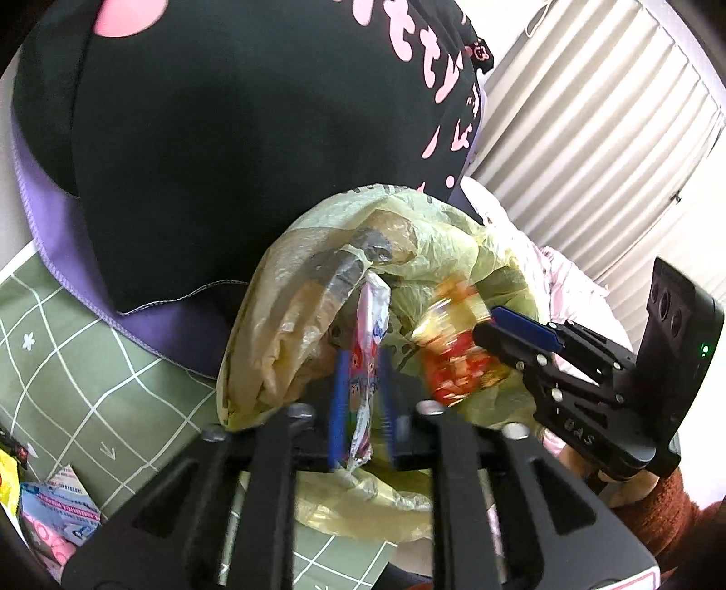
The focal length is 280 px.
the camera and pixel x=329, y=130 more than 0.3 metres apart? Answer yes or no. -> No
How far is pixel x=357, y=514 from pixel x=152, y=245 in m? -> 0.206 metres
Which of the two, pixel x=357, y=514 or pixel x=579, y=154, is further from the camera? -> Pixel x=579, y=154
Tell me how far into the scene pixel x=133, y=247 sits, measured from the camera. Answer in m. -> 0.116 metres
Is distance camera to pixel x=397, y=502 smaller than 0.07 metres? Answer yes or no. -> No
